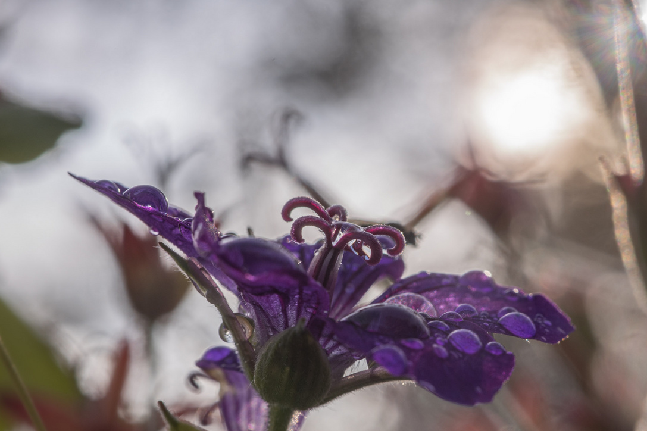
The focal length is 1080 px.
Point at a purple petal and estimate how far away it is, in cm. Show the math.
Pixel: (487, 305)
Edges: (397, 281), (572, 328)
Size in the image = √((572 − 397)² + (328 − 281)²) = 181 px
Actual size ≈ 1.3 cm
Distance from the camera = focal length × actual size / size in the image = 1080 × 1.3 / 181 = 7.8 cm
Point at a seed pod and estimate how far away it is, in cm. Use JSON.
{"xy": [293, 370], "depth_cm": 6.6}
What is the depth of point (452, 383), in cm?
6.3
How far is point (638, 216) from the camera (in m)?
0.097
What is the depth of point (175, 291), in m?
0.112
